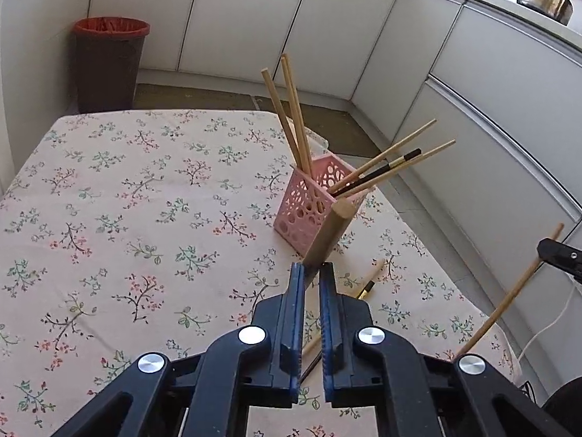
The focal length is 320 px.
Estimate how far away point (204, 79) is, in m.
1.176
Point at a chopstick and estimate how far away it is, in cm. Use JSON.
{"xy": [266, 75], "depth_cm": 29.5}
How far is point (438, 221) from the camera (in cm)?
104.0
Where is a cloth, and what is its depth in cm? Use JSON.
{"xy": [132, 238], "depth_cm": 31.4}
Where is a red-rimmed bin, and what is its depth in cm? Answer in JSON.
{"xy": [109, 44], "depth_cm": 69.0}
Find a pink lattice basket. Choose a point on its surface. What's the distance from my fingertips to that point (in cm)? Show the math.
Where the fingertips would meet: at (313, 278), depth ≈ 13.1 cm
Pink lattice basket: at (306, 202), depth ≈ 35.8 cm
Ahead = object depth - fingertip depth = 35.8 - 13.1 = 22.7 cm
Right of the fingertips ≈ -0.8 cm
Down from the fingertips ≈ -2.6 cm
Straight-line distance = √(ahead² + right² + down²) = √(22.7² + (-0.8)² + (-2.6)²) = 22.9 cm
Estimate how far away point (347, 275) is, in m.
0.391
